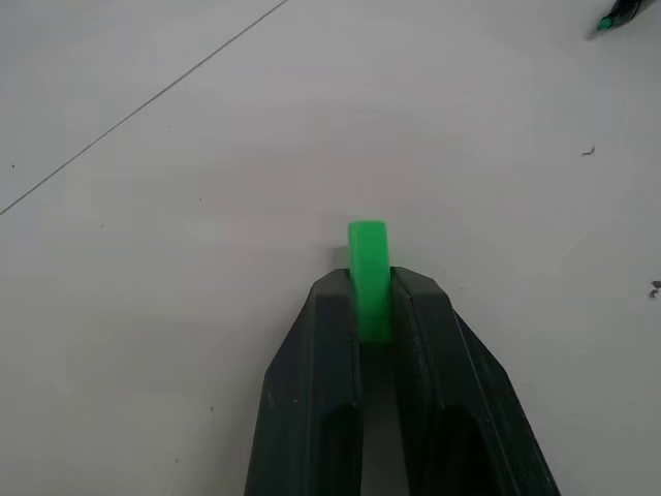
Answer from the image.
Under 40 mm from the camera, the cap at (369, 273)?
Answer: nope
Is pixel (387, 206) more remote from the camera than pixel (320, 307)?
Answer: yep
What's the z-distance of pixel (446, 330) from the camera? Give it in millimetres. No need to be exact. Just the number.
Answer: 69
